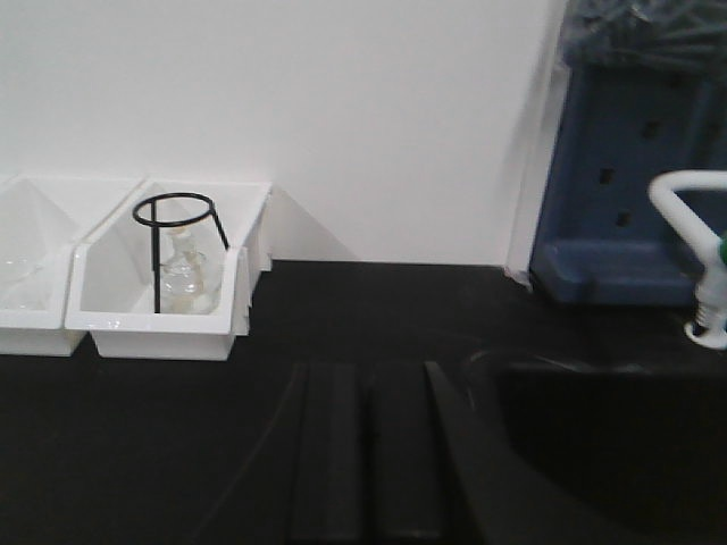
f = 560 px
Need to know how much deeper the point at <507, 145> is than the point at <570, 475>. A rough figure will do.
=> approximately 0.21 m
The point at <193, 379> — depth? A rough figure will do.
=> approximately 0.55 m
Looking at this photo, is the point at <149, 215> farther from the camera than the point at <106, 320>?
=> yes
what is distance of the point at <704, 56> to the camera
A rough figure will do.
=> approximately 0.54 m
